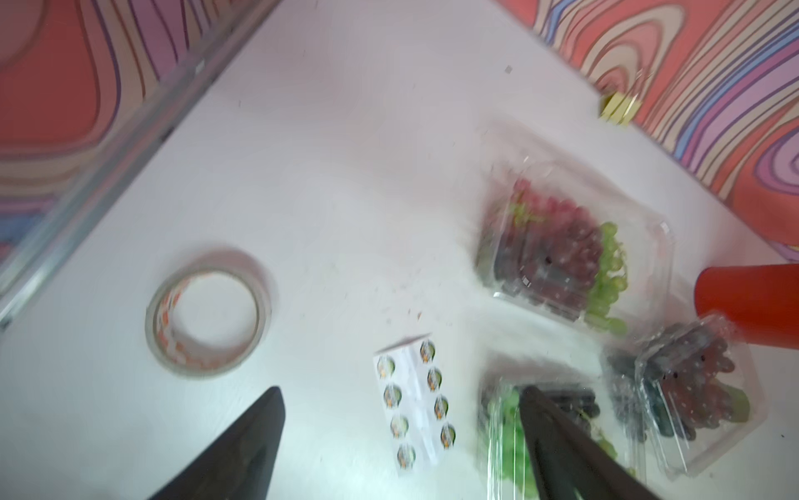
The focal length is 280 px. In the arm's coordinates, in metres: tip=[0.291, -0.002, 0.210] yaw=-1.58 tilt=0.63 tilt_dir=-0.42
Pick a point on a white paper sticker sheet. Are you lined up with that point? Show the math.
White paper sticker sheet: at (415, 403)
Going straight down, the gripper lands at: (345, 316)
Offset right in the picture ≈ 0.075 m
Offset up in the picture ≈ -0.087 m
Picture right, in the arm's axes = (cos(yaw), sin(yaw)) = (cos(-1.58), sin(-1.58)) = (-0.009, -1.000)
Picture up, in the arm's axes = (-sin(yaw), cos(yaw)) = (1.000, -0.009)
Move = offset right * picture right + offset up * picture up = 0.075 * (-0.009, -1.000) + (-0.087) * (1.000, -0.009) = (-0.088, -0.074) m
New position = tip + move = (0.291, -0.002) + (-0.088, -0.074) = (0.203, -0.076) m
Distance to move = sqrt((-0.088)^2 + (-0.074)^2) = 0.115 m
Lined up (within 0.02 m)? 0.115 >= 0.02, so no
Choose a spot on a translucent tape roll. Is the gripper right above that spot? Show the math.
Translucent tape roll: at (166, 319)
Going straight down, the gripper lands at: (345, 316)
Offset right in the picture ≈ -0.157 m
Offset up in the picture ≈ 0.005 m
Picture right, in the arm's axes = (cos(yaw), sin(yaw)) = (cos(-1.58), sin(-1.58)) = (-0.009, -1.000)
Picture up, in the arm's axes = (-sin(yaw), cos(yaw)) = (1.000, -0.009)
Move = offset right * picture right + offset up * picture up = -0.157 * (-0.009, -1.000) + 0.005 * (1.000, -0.009) = (0.006, 0.157) m
New position = tip + move = (0.291, -0.002) + (0.006, 0.157) = (0.297, 0.155) m
Distance to move = sqrt(0.006^2 + 0.157^2) = 0.157 m
Lined up (within 0.02 m)? 0.157 >= 0.02, so no
